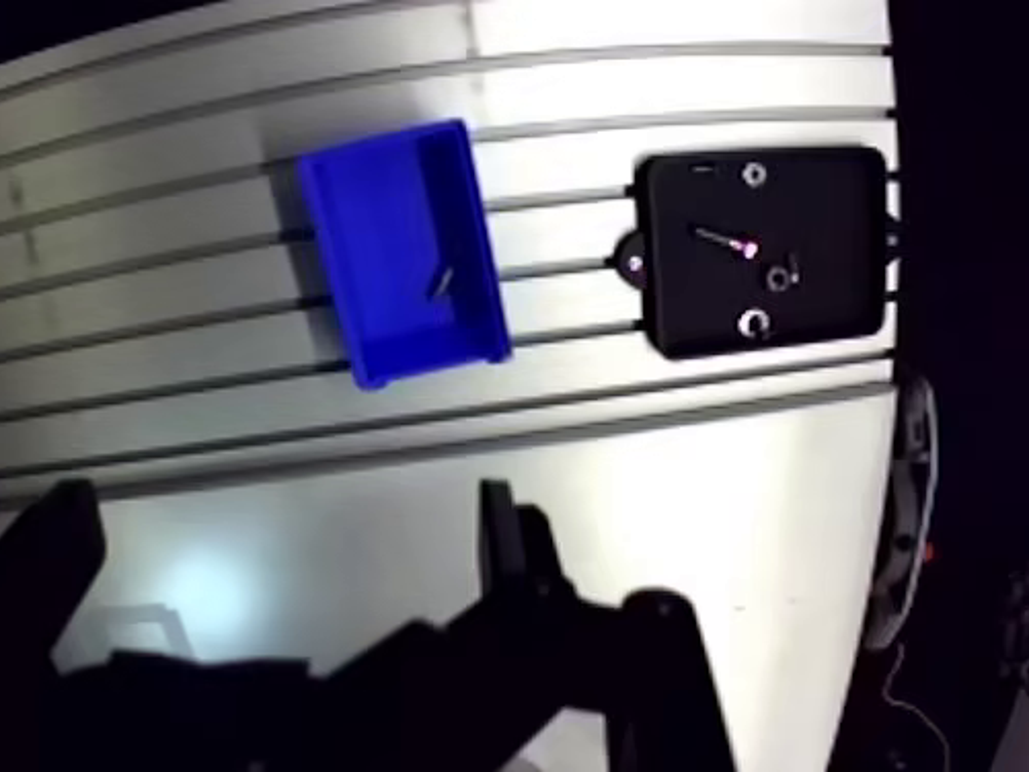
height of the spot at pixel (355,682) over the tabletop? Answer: 0.470 m.
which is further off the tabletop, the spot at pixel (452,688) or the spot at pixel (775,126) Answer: The spot at pixel (452,688).
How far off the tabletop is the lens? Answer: 0.547 m.
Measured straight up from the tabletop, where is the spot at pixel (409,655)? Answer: 0.463 m.
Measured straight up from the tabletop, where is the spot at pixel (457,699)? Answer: 0.468 m.
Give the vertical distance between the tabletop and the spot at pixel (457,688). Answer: 0.468 m.
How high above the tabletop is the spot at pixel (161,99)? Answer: 0.000 m.
